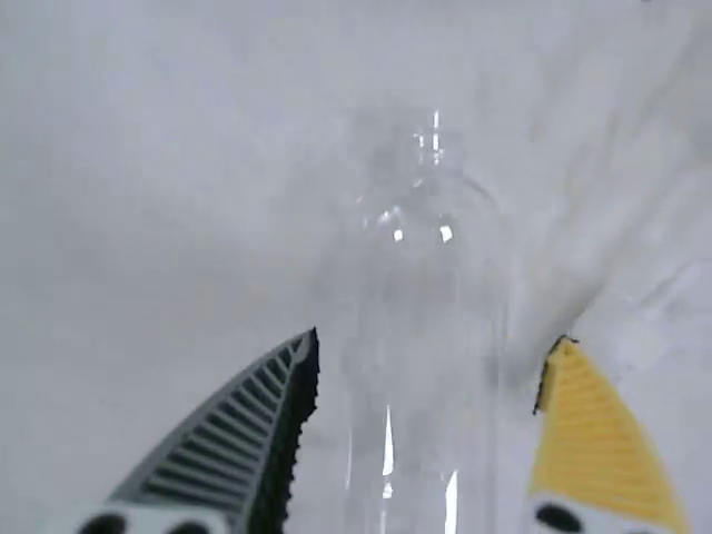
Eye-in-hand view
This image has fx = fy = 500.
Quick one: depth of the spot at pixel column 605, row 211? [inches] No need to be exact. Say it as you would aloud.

Six inches

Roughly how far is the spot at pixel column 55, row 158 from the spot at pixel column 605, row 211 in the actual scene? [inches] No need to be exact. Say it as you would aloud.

Seven inches

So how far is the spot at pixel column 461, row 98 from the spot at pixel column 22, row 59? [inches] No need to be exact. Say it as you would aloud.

Five inches

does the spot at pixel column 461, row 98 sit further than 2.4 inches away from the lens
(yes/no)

Yes

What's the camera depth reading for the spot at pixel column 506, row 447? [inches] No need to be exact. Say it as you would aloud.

Six inches

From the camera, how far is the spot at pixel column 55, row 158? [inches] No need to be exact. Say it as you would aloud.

Six inches

